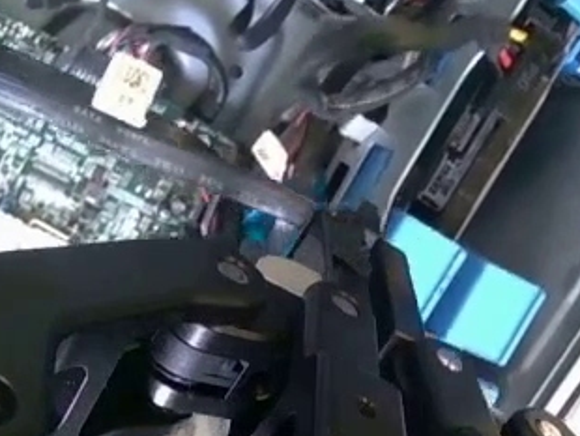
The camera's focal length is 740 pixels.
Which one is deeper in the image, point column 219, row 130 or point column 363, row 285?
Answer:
point column 219, row 130
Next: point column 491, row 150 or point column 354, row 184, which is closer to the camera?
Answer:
point column 491, row 150
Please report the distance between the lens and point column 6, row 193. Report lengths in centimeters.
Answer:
31cm
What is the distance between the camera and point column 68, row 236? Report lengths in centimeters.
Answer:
31cm
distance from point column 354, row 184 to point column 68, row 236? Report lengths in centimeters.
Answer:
14cm
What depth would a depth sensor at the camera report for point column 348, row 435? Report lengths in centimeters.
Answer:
8cm
